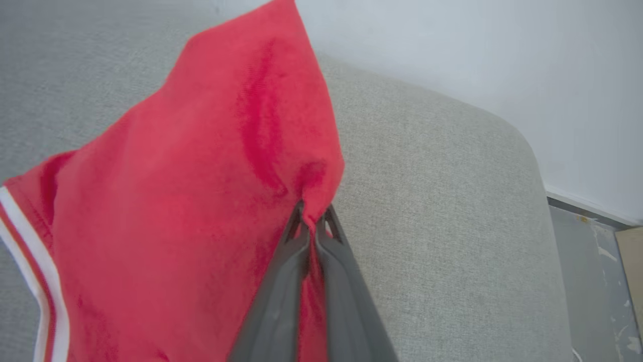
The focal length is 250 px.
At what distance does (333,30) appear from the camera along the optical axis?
1.389 feet

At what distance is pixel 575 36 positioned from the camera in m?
0.352

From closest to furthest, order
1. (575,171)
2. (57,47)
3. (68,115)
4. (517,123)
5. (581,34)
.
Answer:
(68,115) → (57,47) → (581,34) → (517,123) → (575,171)

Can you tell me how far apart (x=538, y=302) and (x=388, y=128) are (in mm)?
236

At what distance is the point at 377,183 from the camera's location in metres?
0.237

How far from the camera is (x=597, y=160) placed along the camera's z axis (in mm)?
547

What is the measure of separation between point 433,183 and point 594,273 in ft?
2.788

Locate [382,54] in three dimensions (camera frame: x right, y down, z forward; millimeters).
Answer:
(110, -263, 445)

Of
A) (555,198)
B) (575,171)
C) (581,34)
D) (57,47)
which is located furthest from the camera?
(555,198)

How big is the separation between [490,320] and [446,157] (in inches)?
6.68

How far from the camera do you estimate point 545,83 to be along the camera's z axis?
16.80 inches

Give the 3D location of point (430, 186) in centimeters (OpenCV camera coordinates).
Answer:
(11.2, -1.2, 25.3)

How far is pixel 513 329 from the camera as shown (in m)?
0.219

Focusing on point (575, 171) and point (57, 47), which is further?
point (575, 171)

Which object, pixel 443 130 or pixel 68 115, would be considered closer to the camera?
pixel 68 115

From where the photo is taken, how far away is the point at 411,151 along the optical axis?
0.267 m

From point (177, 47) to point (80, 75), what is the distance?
90mm

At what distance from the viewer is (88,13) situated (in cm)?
24.3

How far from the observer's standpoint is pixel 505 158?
314mm

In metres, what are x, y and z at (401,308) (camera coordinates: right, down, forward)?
(0.065, 0.090, 0.199)

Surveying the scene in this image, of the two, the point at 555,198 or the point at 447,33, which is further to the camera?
the point at 555,198

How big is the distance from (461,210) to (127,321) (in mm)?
293

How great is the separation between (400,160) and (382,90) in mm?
102
